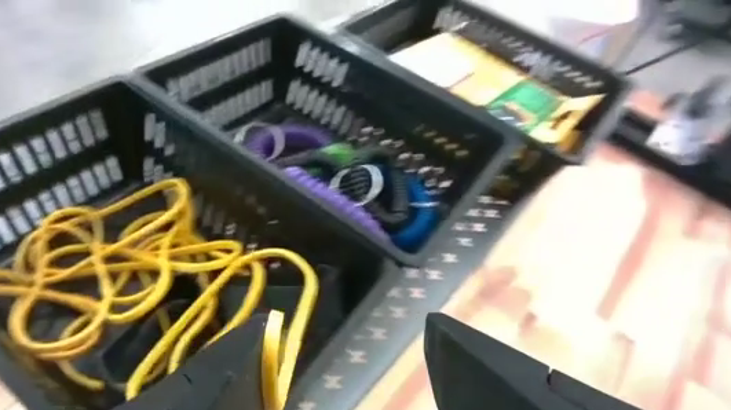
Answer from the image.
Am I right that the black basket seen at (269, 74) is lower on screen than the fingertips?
No.
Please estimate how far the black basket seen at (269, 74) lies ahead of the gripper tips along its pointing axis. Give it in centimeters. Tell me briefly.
19.6 cm forward.
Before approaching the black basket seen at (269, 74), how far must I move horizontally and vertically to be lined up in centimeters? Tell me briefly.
3.6 cm left and 6.4 cm up in the gripper frame.
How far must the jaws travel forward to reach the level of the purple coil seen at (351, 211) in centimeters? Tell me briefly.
About 7.4 cm.
